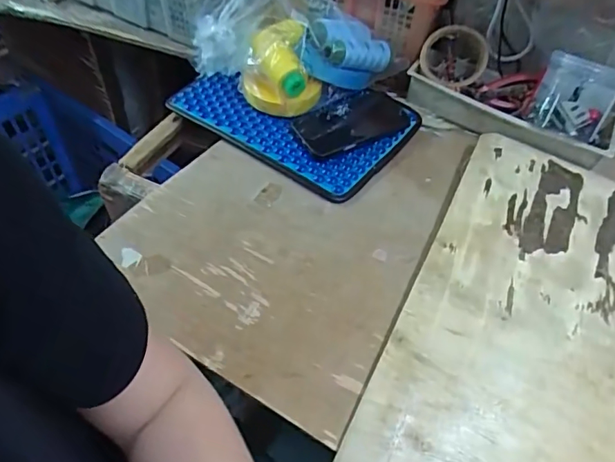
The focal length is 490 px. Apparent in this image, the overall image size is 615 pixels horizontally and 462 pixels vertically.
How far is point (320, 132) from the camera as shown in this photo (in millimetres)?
776

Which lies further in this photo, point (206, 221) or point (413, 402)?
point (206, 221)

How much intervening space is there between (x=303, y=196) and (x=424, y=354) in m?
0.253

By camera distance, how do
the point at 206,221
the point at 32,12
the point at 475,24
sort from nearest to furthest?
the point at 206,221, the point at 475,24, the point at 32,12

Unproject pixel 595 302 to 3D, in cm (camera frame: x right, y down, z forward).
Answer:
(32.5, 8.1, 55.0)

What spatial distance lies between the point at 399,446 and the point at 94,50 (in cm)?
98.5

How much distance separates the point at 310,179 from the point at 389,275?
17.4 cm

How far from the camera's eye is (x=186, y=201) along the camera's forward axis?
2.026ft

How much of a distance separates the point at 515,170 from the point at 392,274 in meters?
0.244

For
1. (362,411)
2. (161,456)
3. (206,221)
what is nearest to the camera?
(161,456)

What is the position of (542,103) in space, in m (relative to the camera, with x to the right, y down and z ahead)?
(0.333, -0.180, 0.690)

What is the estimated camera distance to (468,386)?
1.583 feet

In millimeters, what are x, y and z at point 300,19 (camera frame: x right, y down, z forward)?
(-10, -306, 706)

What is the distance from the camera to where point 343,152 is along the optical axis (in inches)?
26.89

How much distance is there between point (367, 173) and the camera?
26.54 inches

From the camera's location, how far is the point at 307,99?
27.53 inches

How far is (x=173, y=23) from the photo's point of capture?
84.3 centimetres

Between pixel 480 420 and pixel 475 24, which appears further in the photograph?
pixel 475 24

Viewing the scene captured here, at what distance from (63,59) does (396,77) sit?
76.0cm

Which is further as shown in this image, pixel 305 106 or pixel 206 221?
pixel 305 106

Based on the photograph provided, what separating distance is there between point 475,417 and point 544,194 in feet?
1.049

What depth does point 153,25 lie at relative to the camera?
0.876 m

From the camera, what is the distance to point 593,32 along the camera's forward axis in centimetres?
66.6
